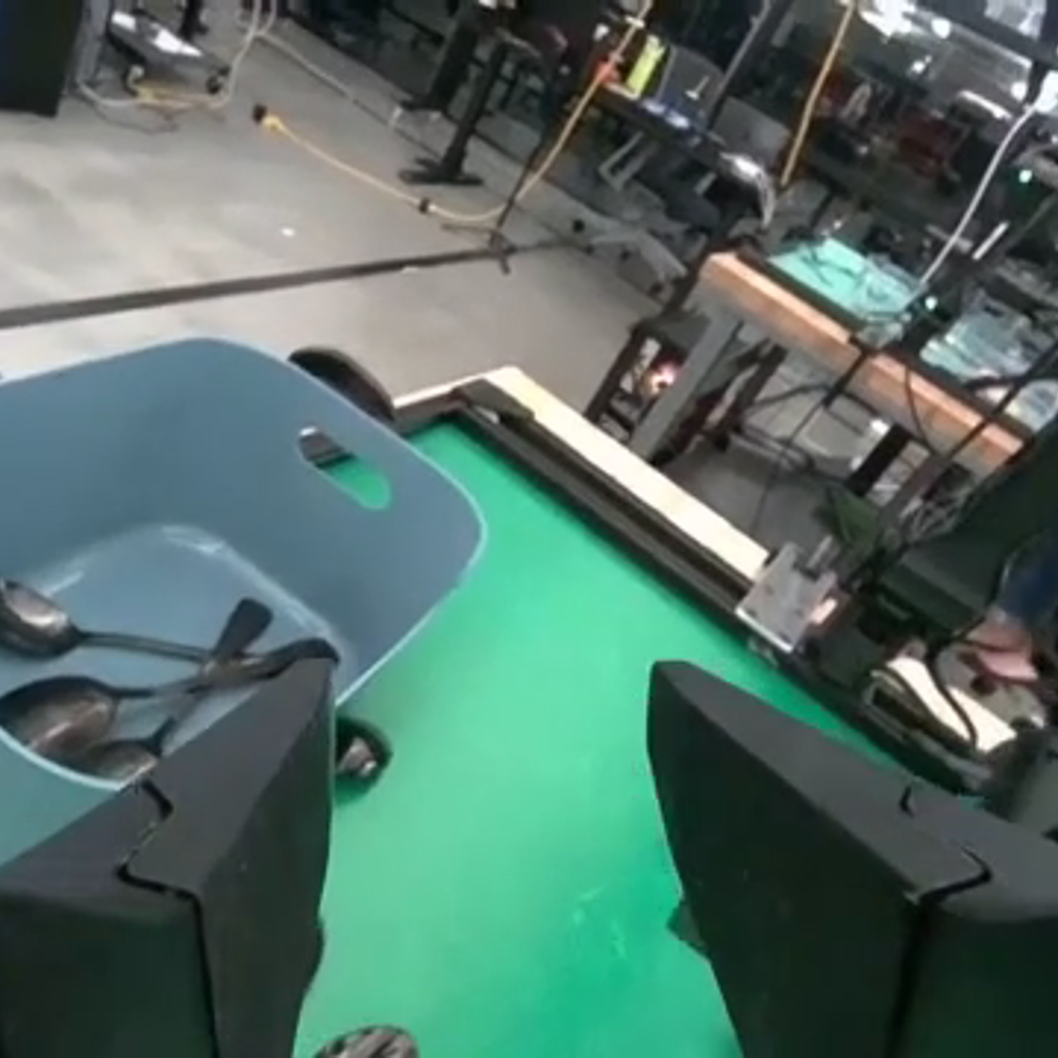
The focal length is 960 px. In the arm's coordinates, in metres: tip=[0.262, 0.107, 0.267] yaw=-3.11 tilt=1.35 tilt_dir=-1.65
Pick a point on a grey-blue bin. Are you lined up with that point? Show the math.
Grey-blue bin: pixel (107, 559)
Spot straight below the gripper: below the picture
Gap right in the picture ≈ -0.064 m
Gap up in the picture ≈ 0.323 m
Picture right, in the arm's axes = (cos(yaw), sin(yaw)) = (cos(-3.11), sin(-3.11)) = (-1.000, -0.032)
Picture up, in the arm's axes = (-sin(yaw), cos(yaw)) = (0.032, -1.000)
Move = gap right × picture right + gap up × picture up = -0.064 × (-1.000, -0.032) + 0.323 × (0.032, -1.000) = (0.074, -0.321) m
Target = tip + move = (0.262, 0.107) + (0.074, -0.321) = (0.336, -0.214) m
Distance to move = √(0.074² + (-0.321)²) = 0.329 m
Lined up (within 0.02 m)? 0.329 ≥ 0.02, so no
